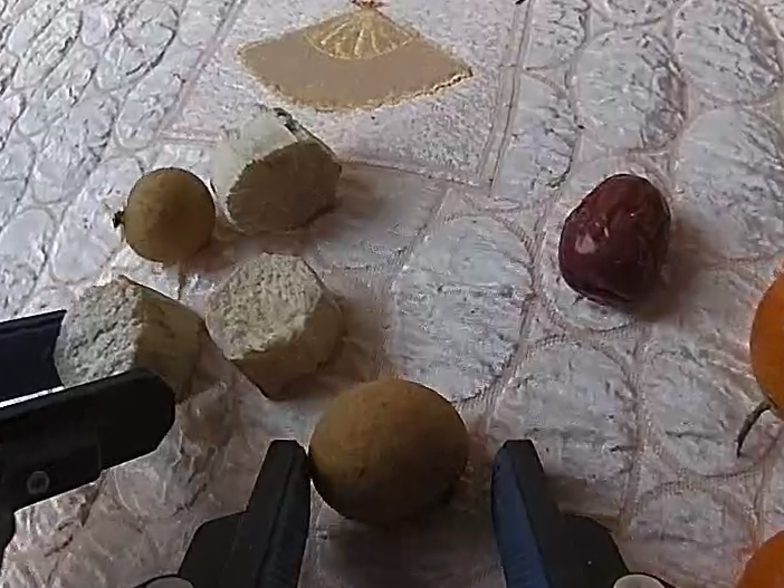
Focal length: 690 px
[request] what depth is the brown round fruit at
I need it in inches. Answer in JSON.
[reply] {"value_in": 4.4}
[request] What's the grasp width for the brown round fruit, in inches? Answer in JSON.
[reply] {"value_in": 1.1}
